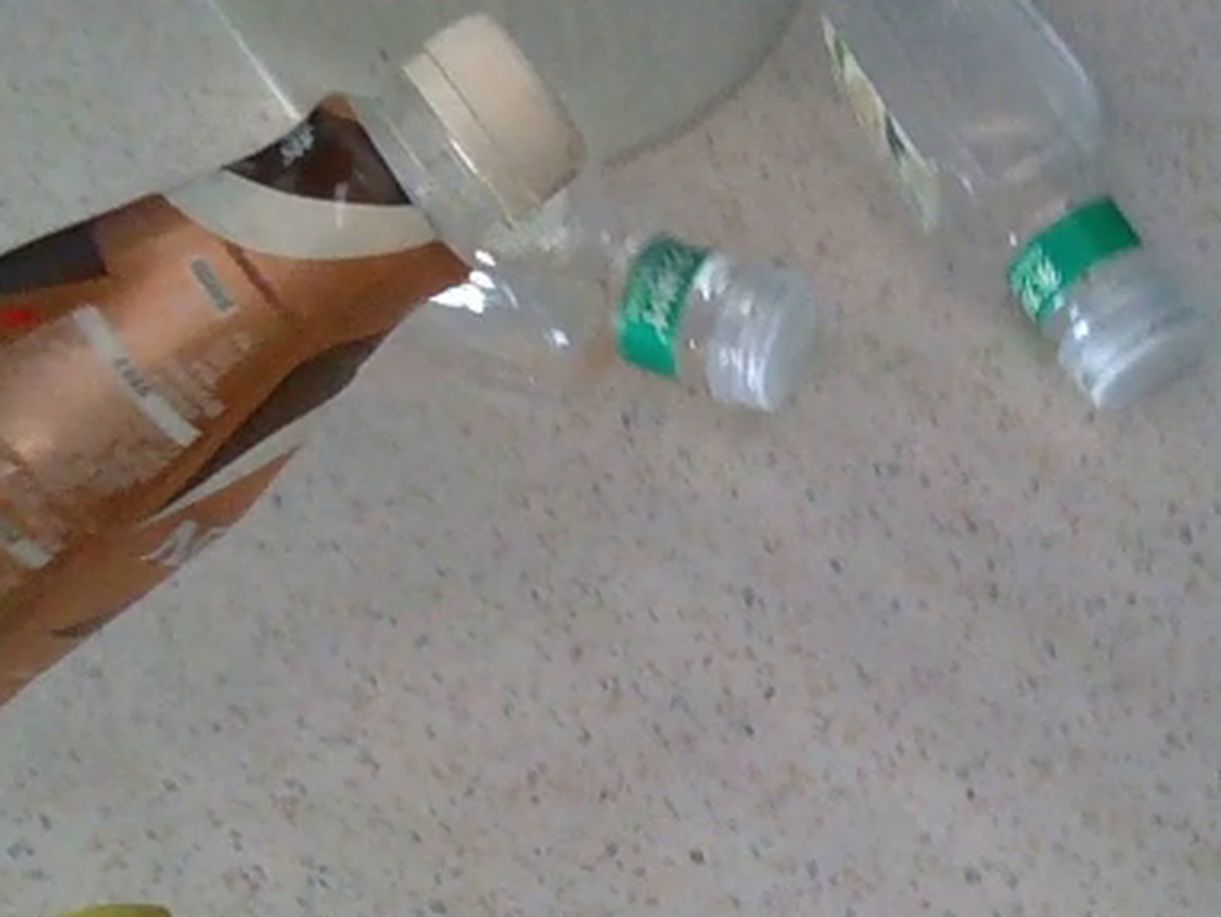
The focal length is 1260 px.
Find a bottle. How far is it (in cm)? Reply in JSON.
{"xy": [954, 71], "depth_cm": 36.6}
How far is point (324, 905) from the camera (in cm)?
33.6
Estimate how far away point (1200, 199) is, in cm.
40.0
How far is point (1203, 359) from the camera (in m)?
0.374
